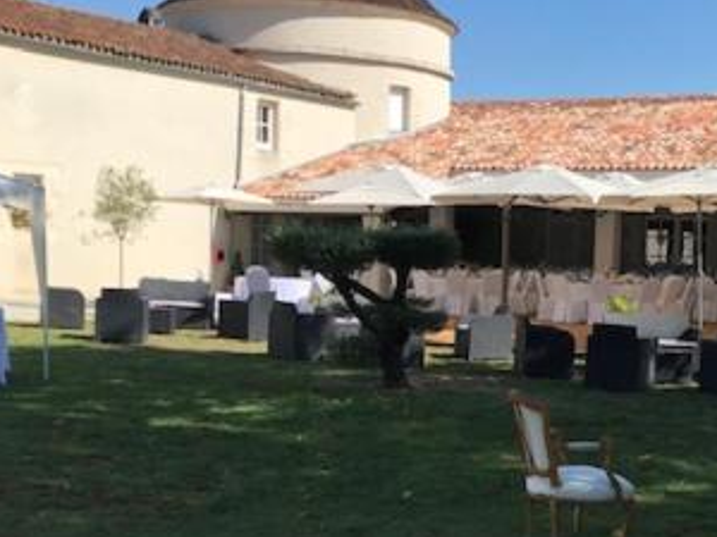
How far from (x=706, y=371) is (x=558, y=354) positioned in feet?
5.90

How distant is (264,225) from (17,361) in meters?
14.5

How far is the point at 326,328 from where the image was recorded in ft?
49.8

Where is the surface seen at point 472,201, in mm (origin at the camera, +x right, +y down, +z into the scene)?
(1624, -955, 17896)

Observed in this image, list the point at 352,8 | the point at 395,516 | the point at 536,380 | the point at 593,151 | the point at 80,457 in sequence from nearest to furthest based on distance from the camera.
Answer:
the point at 395,516 < the point at 80,457 < the point at 536,380 < the point at 593,151 < the point at 352,8

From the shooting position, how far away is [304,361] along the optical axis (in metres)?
15.0

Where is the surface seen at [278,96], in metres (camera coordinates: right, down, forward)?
(-1.79, -3.93, 29.47)

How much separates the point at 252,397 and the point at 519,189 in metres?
6.03

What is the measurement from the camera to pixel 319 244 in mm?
11765

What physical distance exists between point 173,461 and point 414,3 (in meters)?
25.9

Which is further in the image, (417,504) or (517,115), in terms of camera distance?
(517,115)

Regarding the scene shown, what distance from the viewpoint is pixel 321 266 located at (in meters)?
11.9

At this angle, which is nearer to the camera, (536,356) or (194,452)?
(194,452)

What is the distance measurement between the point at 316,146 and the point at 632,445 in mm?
21898

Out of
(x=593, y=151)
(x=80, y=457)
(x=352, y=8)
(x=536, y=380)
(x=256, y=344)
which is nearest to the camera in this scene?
(x=80, y=457)

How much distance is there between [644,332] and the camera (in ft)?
43.6

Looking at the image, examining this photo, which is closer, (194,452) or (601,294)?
(194,452)

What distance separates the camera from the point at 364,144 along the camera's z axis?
29.6 meters

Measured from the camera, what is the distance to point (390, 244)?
1216cm

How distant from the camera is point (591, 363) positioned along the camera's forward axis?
1272 cm

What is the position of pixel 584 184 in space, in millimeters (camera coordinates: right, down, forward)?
(2984, -1112, 16429)

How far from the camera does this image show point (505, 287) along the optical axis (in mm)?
18077

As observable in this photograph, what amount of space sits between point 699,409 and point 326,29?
22032mm
